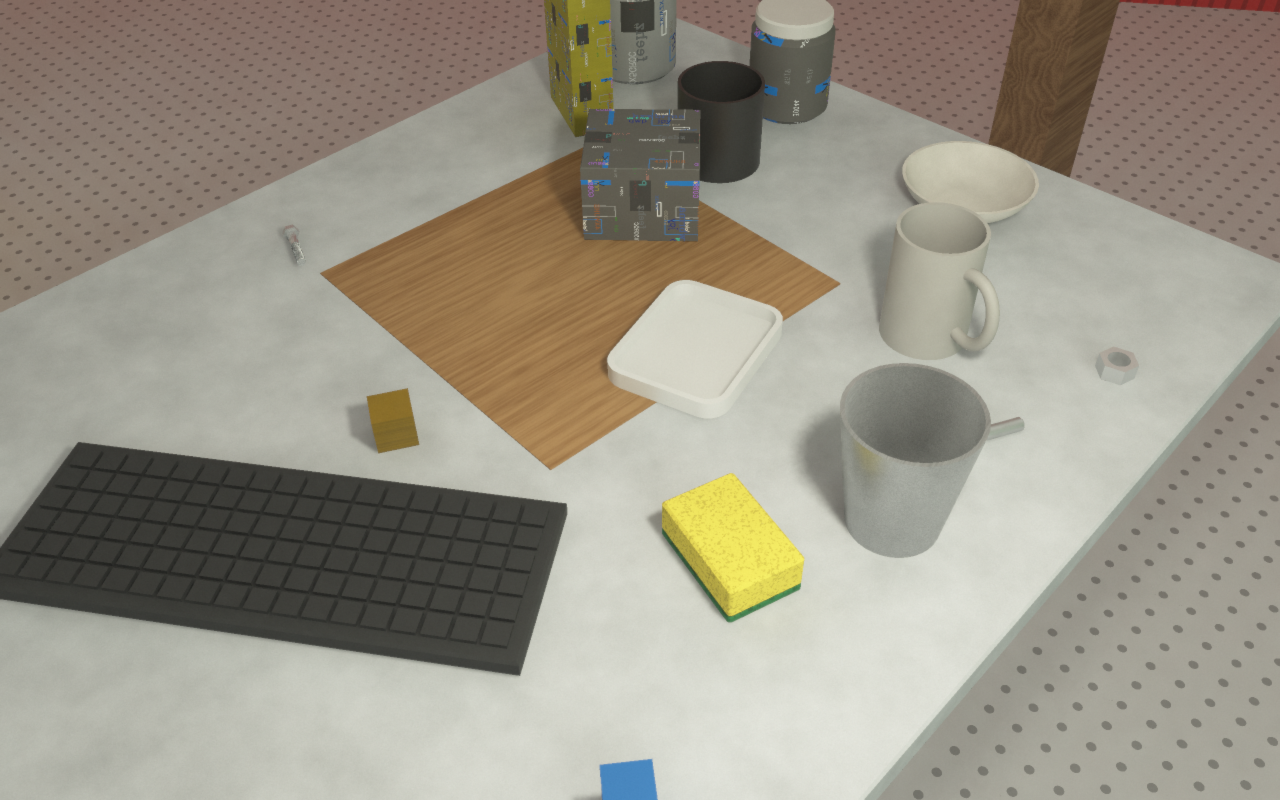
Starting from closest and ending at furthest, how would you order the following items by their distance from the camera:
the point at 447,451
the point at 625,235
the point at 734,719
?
the point at 734,719 → the point at 447,451 → the point at 625,235

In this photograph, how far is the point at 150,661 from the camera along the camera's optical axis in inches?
27.77

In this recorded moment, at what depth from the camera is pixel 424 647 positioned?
69.3 centimetres

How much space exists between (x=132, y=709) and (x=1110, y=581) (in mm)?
1420

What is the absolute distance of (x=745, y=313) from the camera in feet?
3.060

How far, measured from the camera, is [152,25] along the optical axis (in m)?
3.055

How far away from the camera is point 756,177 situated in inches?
42.72

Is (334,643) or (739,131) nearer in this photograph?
(334,643)

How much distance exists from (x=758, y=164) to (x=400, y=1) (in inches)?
92.41

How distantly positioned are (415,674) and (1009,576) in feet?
1.245

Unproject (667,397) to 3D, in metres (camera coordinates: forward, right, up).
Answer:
(0.855, 0.020, 0.002)

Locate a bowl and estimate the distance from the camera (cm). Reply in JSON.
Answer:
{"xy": [971, 178], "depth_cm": 106.8}

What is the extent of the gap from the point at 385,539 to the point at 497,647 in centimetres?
11.4

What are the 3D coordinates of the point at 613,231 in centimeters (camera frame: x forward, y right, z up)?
(100.6, -2.3, 14.7)

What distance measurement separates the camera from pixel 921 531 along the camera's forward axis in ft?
2.404

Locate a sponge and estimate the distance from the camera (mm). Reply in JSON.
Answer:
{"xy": [732, 547], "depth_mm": 722}

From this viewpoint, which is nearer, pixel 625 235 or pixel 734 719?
pixel 734 719

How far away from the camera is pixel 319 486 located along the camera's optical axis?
785mm

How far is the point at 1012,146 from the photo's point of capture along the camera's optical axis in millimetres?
2016
